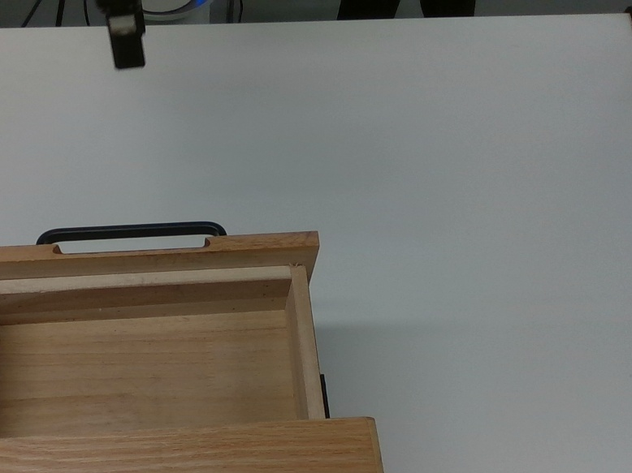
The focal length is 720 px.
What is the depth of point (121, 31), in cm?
48.3
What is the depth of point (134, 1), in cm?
45.6
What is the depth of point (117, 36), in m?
0.484
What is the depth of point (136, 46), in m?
0.495
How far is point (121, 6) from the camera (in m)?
0.460
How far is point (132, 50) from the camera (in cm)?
49.0
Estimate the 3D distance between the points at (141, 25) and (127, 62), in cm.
9.8
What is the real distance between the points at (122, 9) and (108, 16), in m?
0.020
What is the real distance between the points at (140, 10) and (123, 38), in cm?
10.1
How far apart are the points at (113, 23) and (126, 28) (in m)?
0.009
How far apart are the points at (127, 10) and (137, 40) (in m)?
0.025
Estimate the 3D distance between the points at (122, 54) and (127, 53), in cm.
0.3
